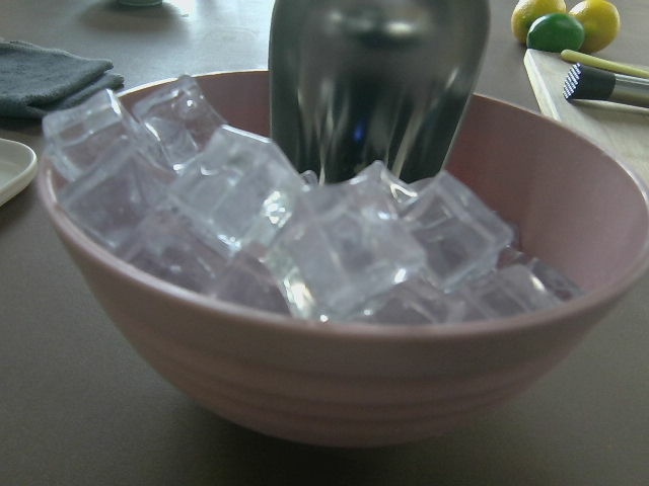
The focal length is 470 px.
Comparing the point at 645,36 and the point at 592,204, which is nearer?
the point at 592,204

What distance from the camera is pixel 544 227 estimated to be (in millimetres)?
200

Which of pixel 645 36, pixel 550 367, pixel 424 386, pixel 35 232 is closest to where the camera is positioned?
pixel 424 386

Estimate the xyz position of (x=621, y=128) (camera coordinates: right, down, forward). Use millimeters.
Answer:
(255, -102, 405)

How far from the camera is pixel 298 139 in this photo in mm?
209

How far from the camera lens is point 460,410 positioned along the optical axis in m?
0.119

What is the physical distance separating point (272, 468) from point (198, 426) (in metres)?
0.034

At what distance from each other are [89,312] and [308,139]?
0.134 m

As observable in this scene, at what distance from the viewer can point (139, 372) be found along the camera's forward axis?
0.204 metres

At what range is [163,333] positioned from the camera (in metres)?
0.110

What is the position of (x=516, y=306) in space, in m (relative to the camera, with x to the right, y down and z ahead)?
(0.064, 0.020, 0.156)

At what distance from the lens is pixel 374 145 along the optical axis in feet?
0.648

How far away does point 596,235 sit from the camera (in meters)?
0.174

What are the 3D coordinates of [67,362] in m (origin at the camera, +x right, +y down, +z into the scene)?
(-0.112, 0.051, 0.204)

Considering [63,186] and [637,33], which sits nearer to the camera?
[63,186]

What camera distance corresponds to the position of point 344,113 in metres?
0.194

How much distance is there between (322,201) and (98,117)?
0.080 metres

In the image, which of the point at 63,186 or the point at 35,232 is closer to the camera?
the point at 63,186

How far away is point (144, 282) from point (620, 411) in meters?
0.212

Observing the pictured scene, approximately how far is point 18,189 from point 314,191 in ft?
0.745

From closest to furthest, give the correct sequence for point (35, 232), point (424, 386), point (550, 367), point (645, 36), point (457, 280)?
point (424, 386) → point (550, 367) → point (457, 280) → point (35, 232) → point (645, 36)

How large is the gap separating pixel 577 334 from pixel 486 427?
99 mm

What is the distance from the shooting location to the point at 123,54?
48.7 cm
